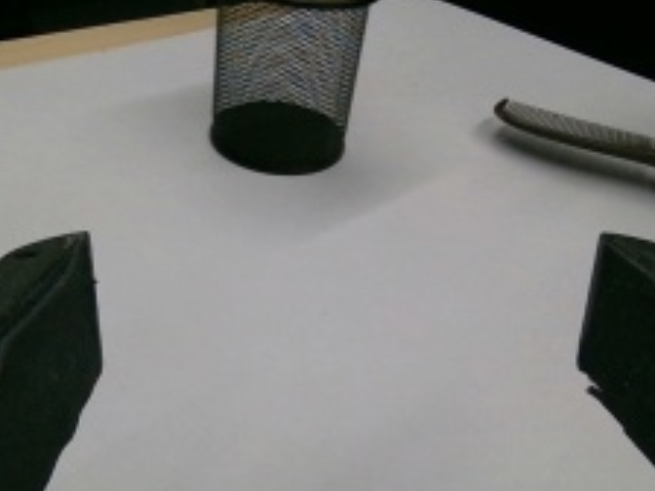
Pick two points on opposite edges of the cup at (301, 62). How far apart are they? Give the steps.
Physical size ≈ 7.7 cm
Edge pixels: (214, 62), (358, 62)
Size in the image = 358 - 214 = 144 px
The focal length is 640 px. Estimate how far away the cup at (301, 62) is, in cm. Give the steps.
Distance from the camera = focal length × physical size / size in the image = 640 × 7.7 / 144 = 34.2 cm
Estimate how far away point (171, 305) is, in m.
0.270
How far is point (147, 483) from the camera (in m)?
0.205
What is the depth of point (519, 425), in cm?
24.3
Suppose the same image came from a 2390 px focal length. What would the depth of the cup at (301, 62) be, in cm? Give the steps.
Distance from the camera = focal length × physical size / size in the image = 2390 × 7.7 / 144 = 127.8 cm
